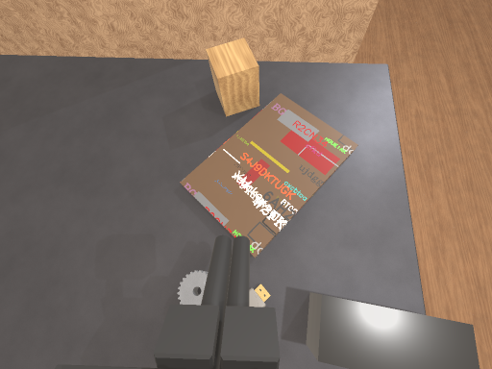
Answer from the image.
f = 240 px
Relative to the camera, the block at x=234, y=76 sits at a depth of 269 mm.
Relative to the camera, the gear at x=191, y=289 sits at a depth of 226 mm.
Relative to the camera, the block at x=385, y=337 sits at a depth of 172 mm.
